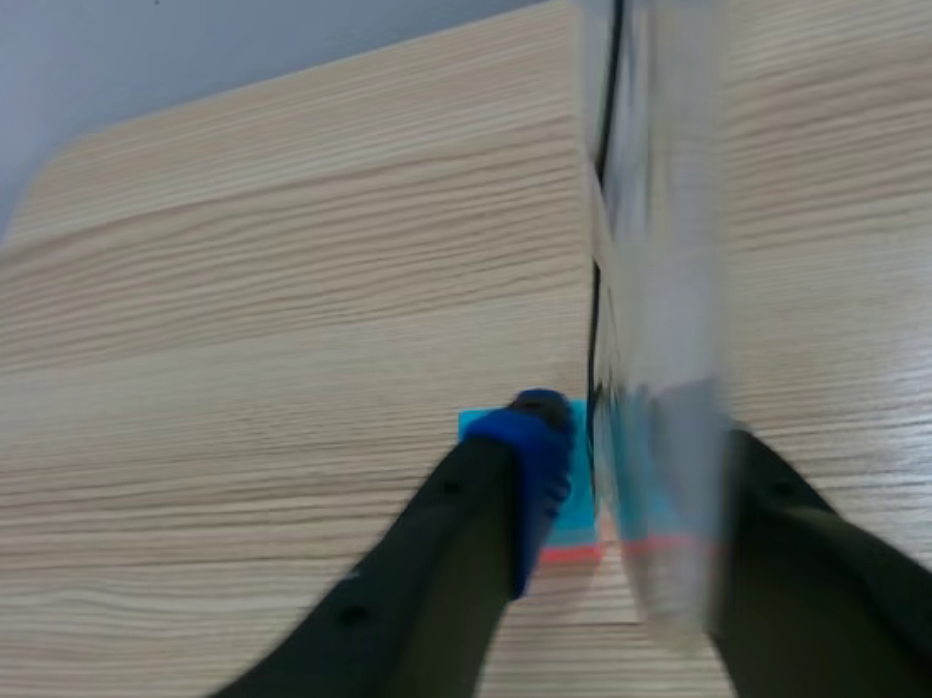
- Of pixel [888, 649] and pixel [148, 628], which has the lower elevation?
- pixel [148, 628]
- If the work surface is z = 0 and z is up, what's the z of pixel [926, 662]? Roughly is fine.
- approximately 10 centimeters
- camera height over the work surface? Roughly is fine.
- approximately 19 centimeters
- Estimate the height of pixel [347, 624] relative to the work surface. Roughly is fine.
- approximately 11 centimeters
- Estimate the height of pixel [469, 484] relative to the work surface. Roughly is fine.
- approximately 8 centimeters
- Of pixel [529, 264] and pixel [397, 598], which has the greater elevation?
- pixel [397, 598]
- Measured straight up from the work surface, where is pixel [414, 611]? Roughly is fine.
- approximately 11 centimeters
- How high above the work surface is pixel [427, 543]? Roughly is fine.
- approximately 10 centimeters
